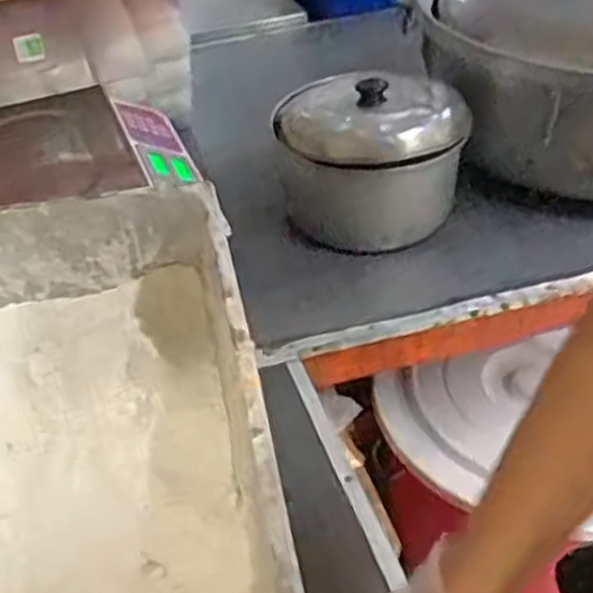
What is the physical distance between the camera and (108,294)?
2.870 feet

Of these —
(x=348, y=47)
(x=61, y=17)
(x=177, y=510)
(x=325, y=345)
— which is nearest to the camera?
(x=177, y=510)

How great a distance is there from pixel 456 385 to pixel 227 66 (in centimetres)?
65.9

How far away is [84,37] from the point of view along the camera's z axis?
118.8 centimetres

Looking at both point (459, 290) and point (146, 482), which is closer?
point (146, 482)

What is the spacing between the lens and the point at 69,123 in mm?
1028

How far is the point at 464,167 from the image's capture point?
99.5 cm

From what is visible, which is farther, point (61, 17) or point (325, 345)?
point (61, 17)

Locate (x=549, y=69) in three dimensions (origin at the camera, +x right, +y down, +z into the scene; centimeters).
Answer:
(28.2, -25.5, 93.6)

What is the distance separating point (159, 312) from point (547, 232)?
1.594 ft

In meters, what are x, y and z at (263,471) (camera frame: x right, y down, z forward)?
(-0.024, 0.122, 0.558)

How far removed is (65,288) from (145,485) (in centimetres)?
27.4

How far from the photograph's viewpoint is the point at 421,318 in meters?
0.894

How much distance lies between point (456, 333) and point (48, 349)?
46.3 cm

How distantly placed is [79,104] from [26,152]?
9.6 centimetres

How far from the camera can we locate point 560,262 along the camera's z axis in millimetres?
1005

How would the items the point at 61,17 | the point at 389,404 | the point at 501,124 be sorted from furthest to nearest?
the point at 389,404
the point at 61,17
the point at 501,124

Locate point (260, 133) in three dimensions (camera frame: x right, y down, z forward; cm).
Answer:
(-6.4, -28.6, 139.9)

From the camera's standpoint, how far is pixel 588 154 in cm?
98.7

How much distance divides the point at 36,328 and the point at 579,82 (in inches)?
25.75

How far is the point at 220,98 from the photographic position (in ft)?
4.486

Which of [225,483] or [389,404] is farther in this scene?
[389,404]

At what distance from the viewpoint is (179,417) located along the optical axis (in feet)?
2.348
